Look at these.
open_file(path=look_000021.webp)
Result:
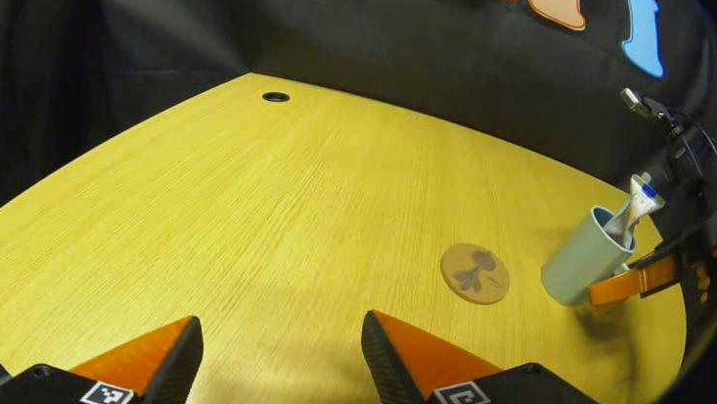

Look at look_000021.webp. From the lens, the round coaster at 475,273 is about 11.7 in away.
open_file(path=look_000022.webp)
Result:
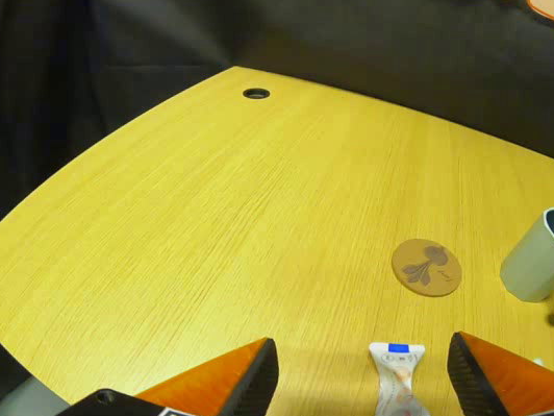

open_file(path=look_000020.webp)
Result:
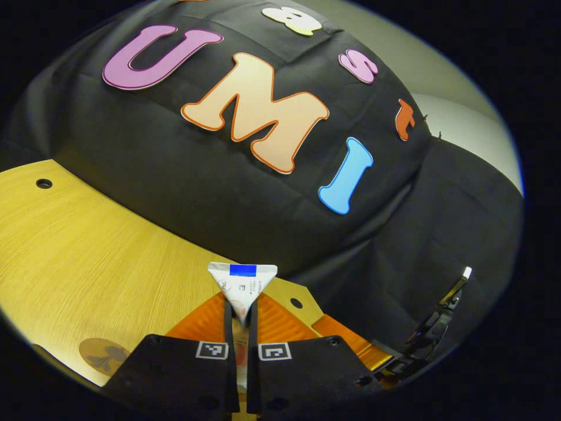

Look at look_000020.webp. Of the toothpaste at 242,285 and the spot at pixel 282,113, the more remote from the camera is the spot at pixel 282,113.
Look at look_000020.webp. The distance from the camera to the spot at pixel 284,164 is 20.0 in.
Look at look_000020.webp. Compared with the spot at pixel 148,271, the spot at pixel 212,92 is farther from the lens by 3.0 in.
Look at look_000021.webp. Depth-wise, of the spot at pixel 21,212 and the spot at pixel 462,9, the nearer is the spot at pixel 21,212.
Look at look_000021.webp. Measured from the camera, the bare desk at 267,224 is 11.2 in away.
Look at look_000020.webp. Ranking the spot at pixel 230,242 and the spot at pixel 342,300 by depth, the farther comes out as the spot at pixel 342,300.
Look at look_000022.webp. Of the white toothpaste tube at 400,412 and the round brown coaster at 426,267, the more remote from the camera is the round brown coaster.
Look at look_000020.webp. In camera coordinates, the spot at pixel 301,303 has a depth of 21.8 in.
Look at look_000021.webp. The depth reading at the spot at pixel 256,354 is 7.1 in.
